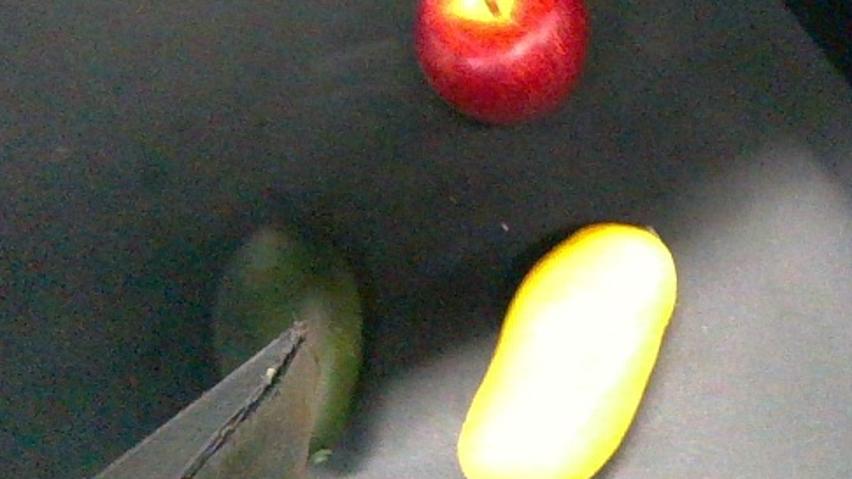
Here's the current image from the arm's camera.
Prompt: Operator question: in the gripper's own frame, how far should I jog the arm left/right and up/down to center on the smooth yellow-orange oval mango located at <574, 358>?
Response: 0.3 inches right, then 4.6 inches down

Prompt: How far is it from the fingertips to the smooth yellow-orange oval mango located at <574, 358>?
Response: roughly 6.6 inches

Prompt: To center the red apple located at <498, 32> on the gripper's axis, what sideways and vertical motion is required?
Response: 0.9 inches left, then 1.0 inches down

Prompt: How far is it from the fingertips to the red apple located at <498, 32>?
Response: roughly 8.8 inches

